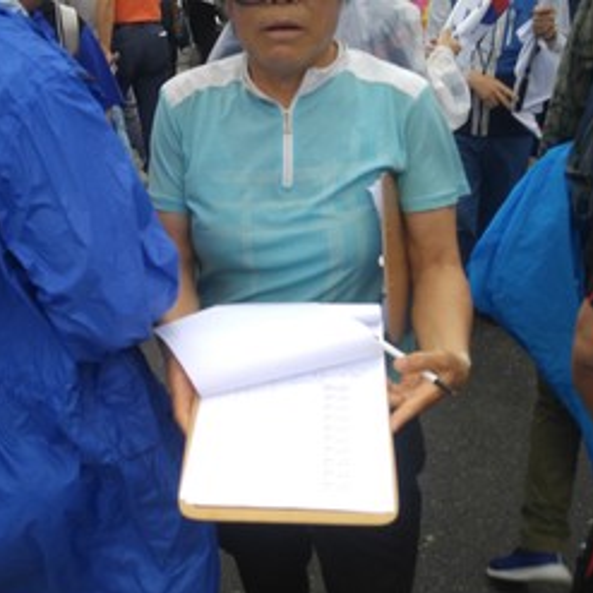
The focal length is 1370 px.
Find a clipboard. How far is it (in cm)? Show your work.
Pixel: (294, 430)
Opposite edges: (231, 519), (378, 308)
Span in pixels = sqrt((378 - 231)^2 + (519 - 308)^2) = 257 px
True span ≈ 29.7 cm
Distance from the camera = focal length * true span / span in pixels = 1370 * 29.7 / 257 = 158.3 cm
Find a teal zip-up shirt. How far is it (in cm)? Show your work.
Pixel: (296, 174)
Opposite edges: (154, 202), (454, 145)
Span in pixels = sqrt((454 - 154)^2 + (202 - 145)^2) = 305 px
True span ≈ 41.8 cm
Distance from the camera = focal length * true span / span in pixels = 1370 * 41.8 / 305 = 187.8 cm
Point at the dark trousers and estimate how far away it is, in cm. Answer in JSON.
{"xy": [342, 558], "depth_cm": 196.2}
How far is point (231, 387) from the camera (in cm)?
169.3
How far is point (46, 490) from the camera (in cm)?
160.3
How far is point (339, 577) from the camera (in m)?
1.982
